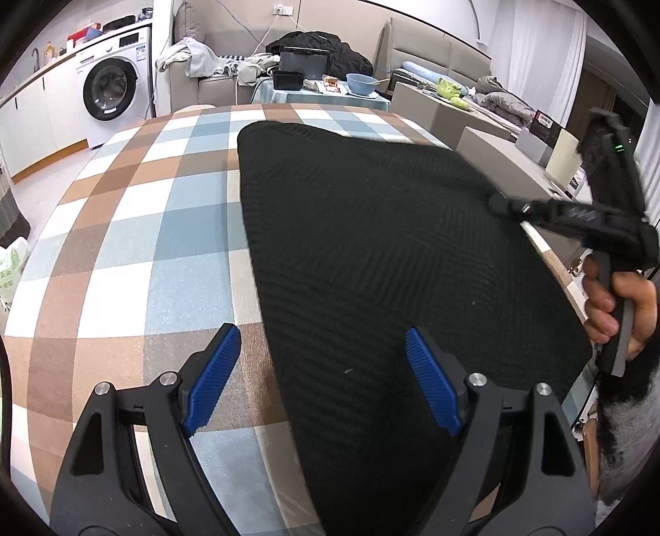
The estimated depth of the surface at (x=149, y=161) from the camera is 11 inches.
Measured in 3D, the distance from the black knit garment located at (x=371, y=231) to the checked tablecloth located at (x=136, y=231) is 8 inches.
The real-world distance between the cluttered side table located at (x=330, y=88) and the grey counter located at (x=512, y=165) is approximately 39 inches.
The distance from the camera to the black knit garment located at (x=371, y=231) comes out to 7 inches.
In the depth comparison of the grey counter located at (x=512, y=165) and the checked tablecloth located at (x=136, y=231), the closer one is the checked tablecloth.
